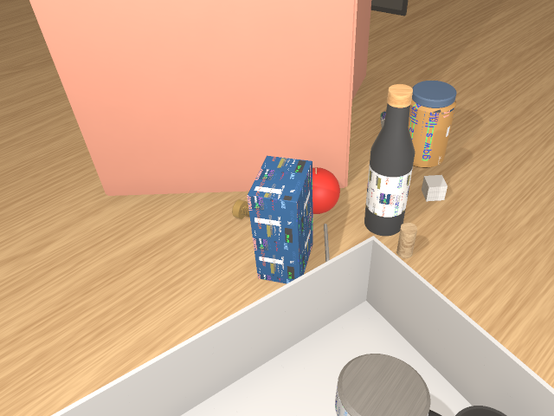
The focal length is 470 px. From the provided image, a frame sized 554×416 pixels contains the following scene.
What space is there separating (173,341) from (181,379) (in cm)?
12.0

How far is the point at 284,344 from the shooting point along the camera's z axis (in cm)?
57.3

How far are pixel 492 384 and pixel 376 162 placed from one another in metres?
0.306

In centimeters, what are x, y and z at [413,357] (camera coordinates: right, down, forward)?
(16.4, 18.0, 56.7)

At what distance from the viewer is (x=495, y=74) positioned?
3.551 feet

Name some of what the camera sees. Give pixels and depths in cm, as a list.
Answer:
- cylinder [406,240]: 66.3 cm
- cube [434,188]: 75.8 cm
- jar [431,121]: 77.2 cm
- bottle [390,166]: 63.5 cm

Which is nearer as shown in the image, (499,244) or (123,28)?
(123,28)

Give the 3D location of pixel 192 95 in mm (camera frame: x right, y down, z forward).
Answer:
(-126, -167, 700)

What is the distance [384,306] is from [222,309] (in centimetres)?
21.6

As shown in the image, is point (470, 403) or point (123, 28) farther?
point (123, 28)

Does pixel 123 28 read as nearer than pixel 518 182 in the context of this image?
Yes

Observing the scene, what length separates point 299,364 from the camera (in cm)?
56.9

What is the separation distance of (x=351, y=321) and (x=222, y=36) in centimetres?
41.6

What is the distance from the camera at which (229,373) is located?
53.9 centimetres

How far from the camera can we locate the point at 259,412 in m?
0.528

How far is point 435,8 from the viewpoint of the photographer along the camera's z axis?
1410 millimetres

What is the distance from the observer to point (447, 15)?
1.365 metres

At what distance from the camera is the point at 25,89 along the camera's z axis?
45.85 inches
